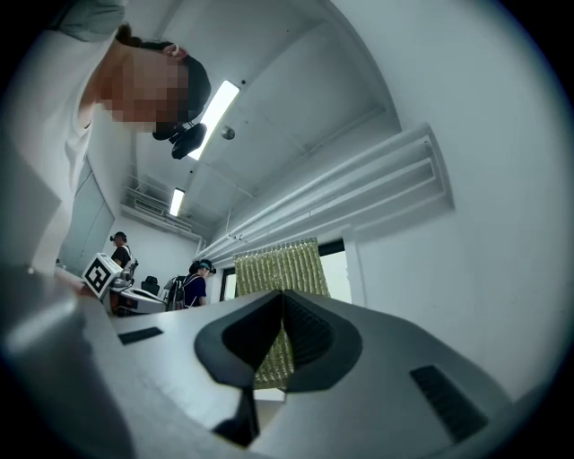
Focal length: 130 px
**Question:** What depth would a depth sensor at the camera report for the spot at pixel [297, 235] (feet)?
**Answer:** 5.9 ft

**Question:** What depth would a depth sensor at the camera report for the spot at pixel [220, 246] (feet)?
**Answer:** 8.4 ft

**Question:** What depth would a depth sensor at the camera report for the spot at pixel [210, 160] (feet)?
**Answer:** 7.4 ft

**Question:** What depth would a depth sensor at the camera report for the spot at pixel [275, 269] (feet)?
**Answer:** 0.4 ft

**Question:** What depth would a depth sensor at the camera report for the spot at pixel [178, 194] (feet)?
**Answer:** 7.6 ft

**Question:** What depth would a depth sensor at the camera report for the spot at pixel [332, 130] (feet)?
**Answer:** 5.8 ft

